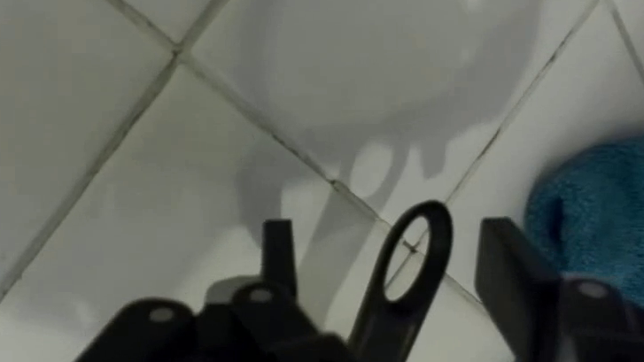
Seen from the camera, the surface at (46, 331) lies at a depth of 16.0 centimetres.
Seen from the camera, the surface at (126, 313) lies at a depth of 11.6 centimetres.
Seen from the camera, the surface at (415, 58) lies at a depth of 19.5 centimetres.
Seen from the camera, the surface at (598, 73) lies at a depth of 24.5 centimetres.
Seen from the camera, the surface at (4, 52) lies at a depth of 13.2 centimetres.
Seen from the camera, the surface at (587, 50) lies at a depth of 23.8 centimetres.
